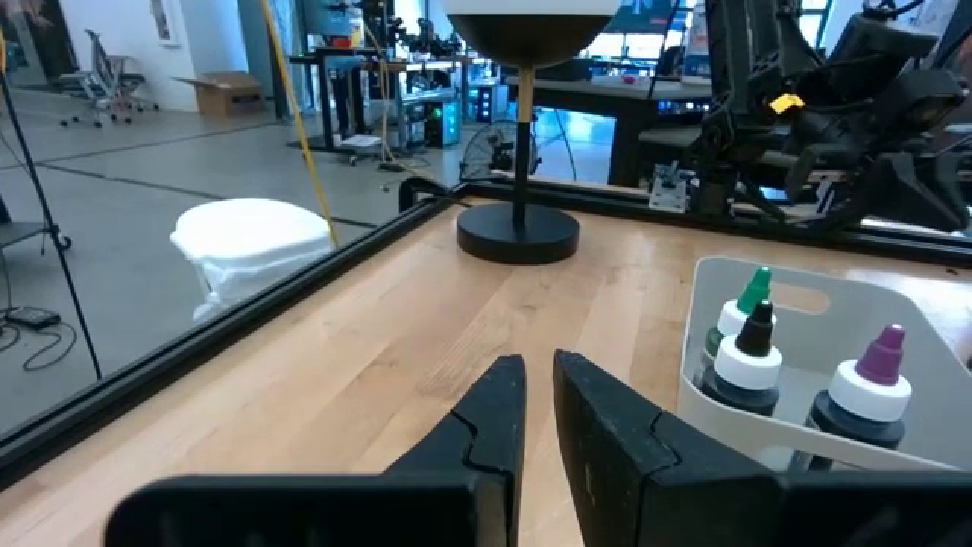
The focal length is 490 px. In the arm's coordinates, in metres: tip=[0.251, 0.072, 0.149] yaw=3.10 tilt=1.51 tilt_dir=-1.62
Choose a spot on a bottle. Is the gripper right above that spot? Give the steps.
Bottle: at (740, 379)
Going straight down, the gripper lands: below the image
Error right in the image ≈ 0.112 m
Error up in the image ≈ 0.100 m
Image right, in the arm's axes = (cos(yaw), sin(yaw)) = (cos(3.10), sin(3.10)) = (-0.999, 0.042)
Image up, in the arm's axes = (-sin(yaw), cos(yaw)) = (-0.042, -0.999)
Move = error right × image right + error up × image up = 0.112 × (-0.999, 0.042) + 0.100 × (-0.042, -0.999) = (-0.116, -0.095) m
Target = tip + move = (0.251, 0.072) + (-0.116, -0.095) = (0.135, -0.023) m
Distance to move = √((-0.116)² + (-0.095)²) = 0.150 m
Lined up (within 0.02 m)? 0.150 ≥ 0.02, so no
